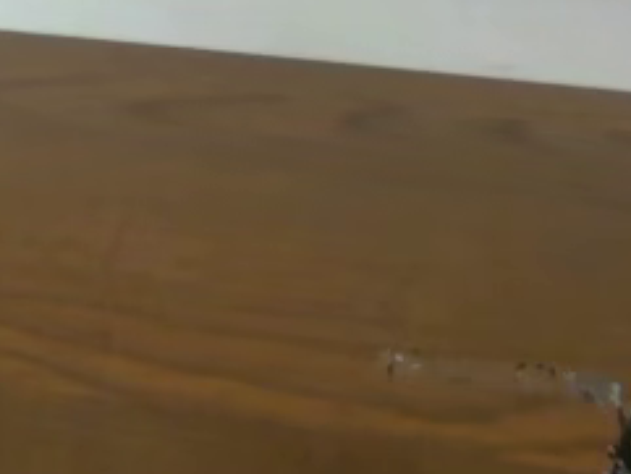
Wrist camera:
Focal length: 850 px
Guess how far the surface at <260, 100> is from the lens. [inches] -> 21.1
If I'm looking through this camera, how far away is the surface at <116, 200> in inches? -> 16.9
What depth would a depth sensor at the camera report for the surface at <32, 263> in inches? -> 14.9
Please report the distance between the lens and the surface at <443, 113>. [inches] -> 21.5
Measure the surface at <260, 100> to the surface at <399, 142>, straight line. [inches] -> 3.6
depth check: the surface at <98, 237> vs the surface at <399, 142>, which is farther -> surface at <399, 142>
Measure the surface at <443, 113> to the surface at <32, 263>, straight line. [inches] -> 11.1
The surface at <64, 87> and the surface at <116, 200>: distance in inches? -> 5.4
